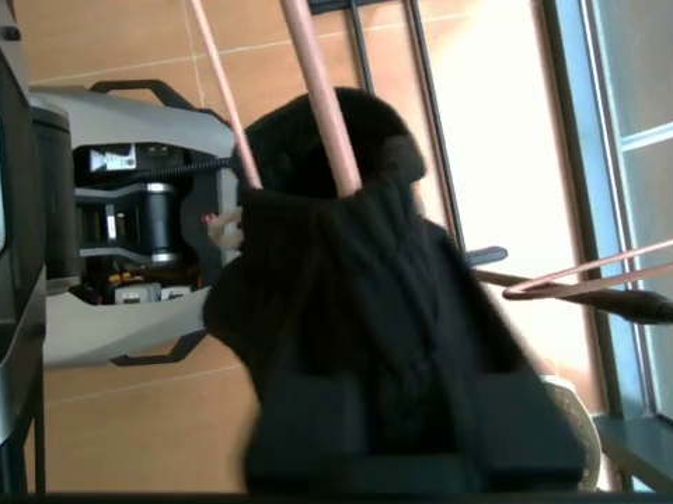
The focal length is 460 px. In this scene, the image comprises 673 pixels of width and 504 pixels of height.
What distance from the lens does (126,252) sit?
0.912 metres

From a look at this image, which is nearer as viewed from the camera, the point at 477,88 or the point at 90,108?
the point at 90,108

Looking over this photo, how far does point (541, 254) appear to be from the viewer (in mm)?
1228

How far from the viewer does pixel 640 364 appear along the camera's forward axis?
3.954 feet

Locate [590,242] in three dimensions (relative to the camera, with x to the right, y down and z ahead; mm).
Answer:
(693, -25, 1201)

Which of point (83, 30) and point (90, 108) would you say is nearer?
point (90, 108)

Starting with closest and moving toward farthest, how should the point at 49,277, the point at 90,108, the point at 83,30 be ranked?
the point at 49,277, the point at 90,108, the point at 83,30

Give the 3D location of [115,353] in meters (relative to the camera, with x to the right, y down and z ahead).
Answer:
(-0.460, 0.213, 0.952)

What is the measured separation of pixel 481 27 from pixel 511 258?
0.630 meters

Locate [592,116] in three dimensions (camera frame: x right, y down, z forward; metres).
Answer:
(0.681, -0.360, 1.171)

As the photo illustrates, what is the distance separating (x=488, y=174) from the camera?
47.71 inches

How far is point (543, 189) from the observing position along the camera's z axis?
1220mm

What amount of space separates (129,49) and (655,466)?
1.614 metres

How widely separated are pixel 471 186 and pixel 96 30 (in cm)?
105.9

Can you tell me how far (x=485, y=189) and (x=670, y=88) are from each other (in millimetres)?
461

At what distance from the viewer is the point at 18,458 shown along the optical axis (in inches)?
13.09

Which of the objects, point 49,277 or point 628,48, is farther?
point 628,48

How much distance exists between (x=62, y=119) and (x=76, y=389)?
1.010 metres

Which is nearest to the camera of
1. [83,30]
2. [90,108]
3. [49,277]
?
[49,277]

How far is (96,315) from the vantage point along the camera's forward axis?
0.936m

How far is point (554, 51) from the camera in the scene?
1.185 meters

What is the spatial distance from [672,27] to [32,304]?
124.8 cm

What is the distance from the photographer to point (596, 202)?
3.870 ft
